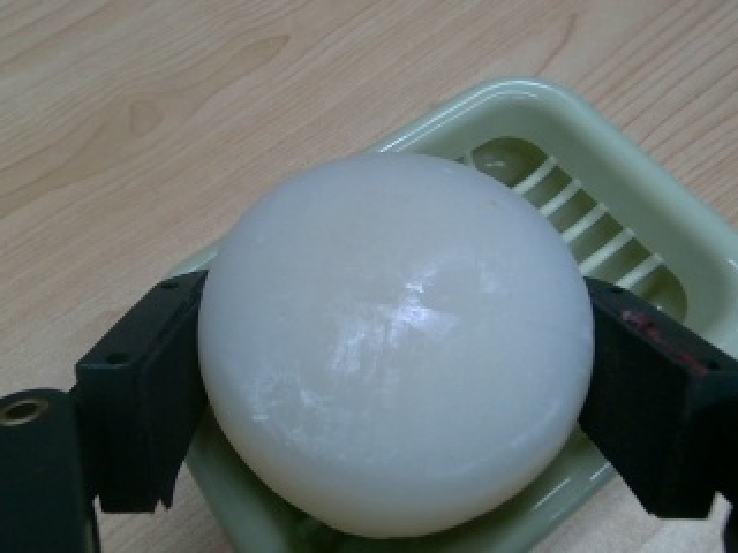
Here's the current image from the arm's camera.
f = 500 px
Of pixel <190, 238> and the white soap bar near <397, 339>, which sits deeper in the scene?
Pixel <190, 238>.
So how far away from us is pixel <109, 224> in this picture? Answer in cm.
~14.6 cm.
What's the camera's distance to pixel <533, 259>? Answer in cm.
~7.2 cm.
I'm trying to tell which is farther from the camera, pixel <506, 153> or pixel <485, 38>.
Pixel <485, 38>.
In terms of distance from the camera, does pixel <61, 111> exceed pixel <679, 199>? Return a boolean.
True
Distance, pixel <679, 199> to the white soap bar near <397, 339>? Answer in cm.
~8.8 cm.
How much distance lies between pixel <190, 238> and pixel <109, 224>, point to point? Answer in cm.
~2.6 cm.
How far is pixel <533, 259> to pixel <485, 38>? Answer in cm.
~13.7 cm.
